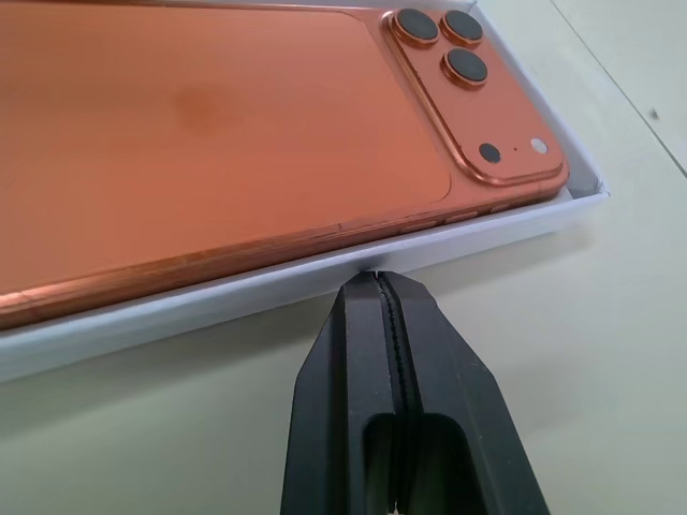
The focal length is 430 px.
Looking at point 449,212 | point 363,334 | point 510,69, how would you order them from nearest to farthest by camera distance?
1. point 363,334
2. point 449,212
3. point 510,69

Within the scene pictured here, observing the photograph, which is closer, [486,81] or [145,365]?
[145,365]

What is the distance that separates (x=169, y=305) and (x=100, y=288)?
1.2cm

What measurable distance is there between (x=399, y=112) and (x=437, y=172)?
0.021 meters

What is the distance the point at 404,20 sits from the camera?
0.128m

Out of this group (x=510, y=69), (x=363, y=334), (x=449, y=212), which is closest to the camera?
(x=363, y=334)

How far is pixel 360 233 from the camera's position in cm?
9.2

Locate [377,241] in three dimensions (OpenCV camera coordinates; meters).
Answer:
(0.009, -0.003, 0.094)

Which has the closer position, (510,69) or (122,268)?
(122,268)

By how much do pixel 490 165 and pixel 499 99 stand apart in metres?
0.028

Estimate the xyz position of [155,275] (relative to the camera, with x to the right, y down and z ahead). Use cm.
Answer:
(-3.4, 0.3, 7.9)

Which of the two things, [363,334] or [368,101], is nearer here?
[363,334]

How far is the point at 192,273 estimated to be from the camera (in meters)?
0.083

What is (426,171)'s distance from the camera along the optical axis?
0.350ft

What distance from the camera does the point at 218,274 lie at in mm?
86

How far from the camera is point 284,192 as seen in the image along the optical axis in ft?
0.297

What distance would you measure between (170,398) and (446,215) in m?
0.075

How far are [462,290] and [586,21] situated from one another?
199 millimetres

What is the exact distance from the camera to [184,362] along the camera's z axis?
0.289ft

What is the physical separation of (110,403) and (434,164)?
91 millimetres

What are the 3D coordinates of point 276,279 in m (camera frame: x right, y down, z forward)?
(-0.012, 0.005, 0.086)

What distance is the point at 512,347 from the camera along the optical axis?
110 mm

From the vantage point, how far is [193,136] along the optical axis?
9.1 cm
